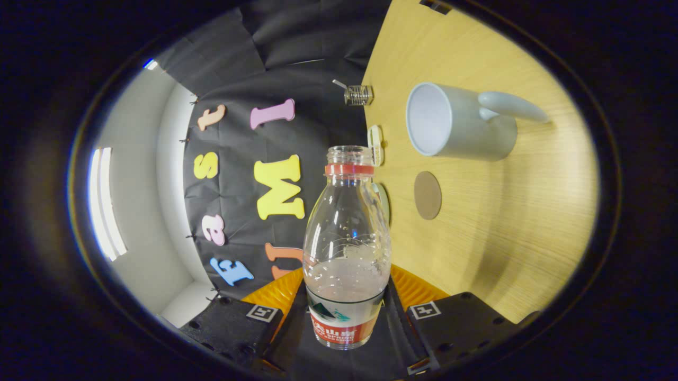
Give the depth of the spot at column 386, row 173 relative to the camera. -> 55.2 centimetres
Camera distance of the spot at column 270, row 198? -> 89.8 centimetres
What is the distance between the camera and the spot at column 293, row 299? -> 8.4 centimetres
Range to the spot at column 216, row 242? -> 96.8 centimetres
